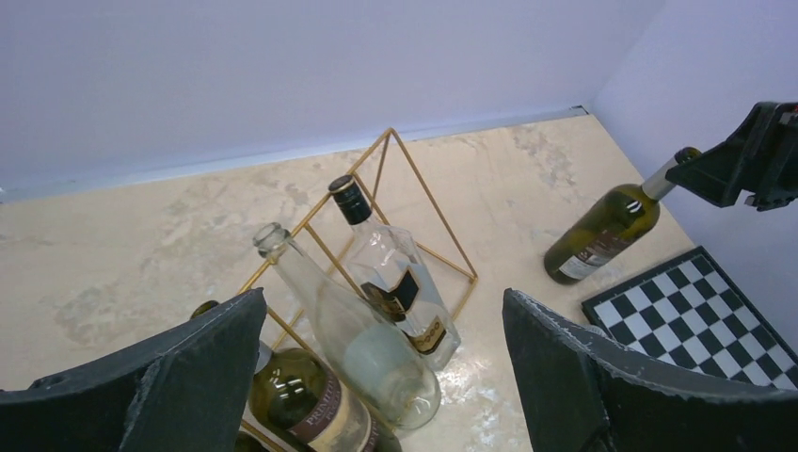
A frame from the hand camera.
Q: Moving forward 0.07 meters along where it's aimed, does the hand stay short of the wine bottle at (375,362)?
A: yes
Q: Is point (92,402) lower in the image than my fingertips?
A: Yes.
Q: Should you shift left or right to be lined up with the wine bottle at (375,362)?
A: From what I can see, left.
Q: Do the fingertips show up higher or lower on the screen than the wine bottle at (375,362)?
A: The fingertips are higher in the photo.
